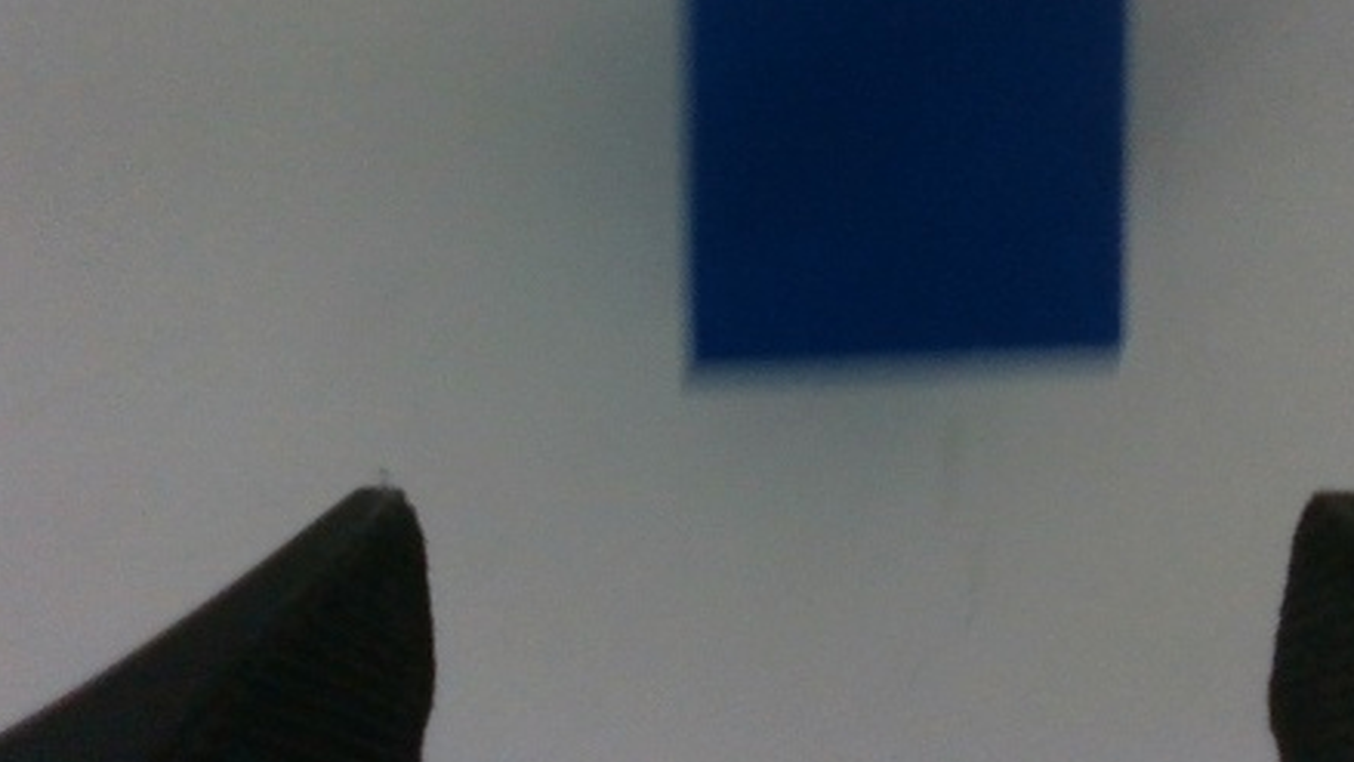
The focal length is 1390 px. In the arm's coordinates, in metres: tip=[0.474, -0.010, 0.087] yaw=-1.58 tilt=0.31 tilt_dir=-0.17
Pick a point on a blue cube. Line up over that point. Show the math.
Blue cube: pixel (914, 140)
Where the gripper would land: (791, 411)
Offset right in the picture ≈ 0.010 m
Offset up in the picture ≈ 0.039 m
Picture right, in the arm's axes = (cos(yaw), sin(yaw)) = (cos(-1.58), sin(-1.58)) = (-0.009, -1.000)
Picture up, in the arm's axes = (-sin(yaw), cos(yaw)) = (1.000, -0.009)
Move = offset right * picture right + offset up * picture up = 0.010 * (-0.009, -1.000) + 0.039 * (1.000, -0.009) = (0.039, -0.010) m
Goal = tip + move = (0.474, -0.010) + (0.039, -0.010) = (0.513, -0.020) m
Length of the move = sqrt(0.039^2 + (-0.010)^2) = 0.040 m
Lined up already (within 0.02 m)? 0.040 >= 0.02, so no
